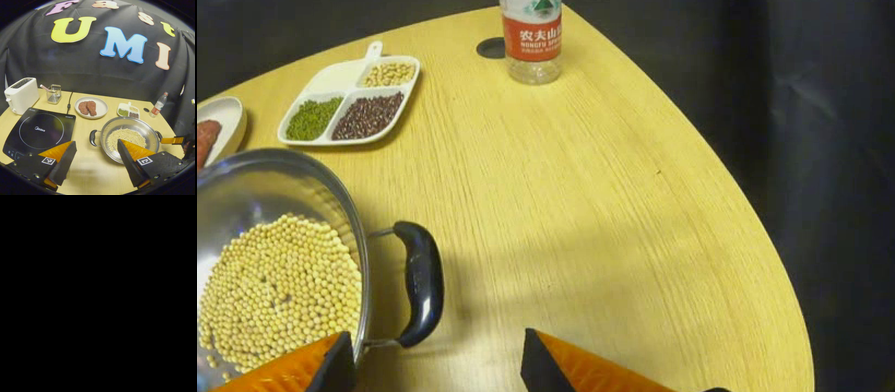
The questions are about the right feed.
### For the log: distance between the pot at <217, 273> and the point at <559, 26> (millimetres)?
432

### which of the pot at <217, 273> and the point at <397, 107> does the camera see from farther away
point at <397, 107>

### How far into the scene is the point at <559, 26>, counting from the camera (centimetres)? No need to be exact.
32

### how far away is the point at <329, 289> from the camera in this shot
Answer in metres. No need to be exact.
0.21

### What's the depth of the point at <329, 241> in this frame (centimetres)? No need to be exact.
23

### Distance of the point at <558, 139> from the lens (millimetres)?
325

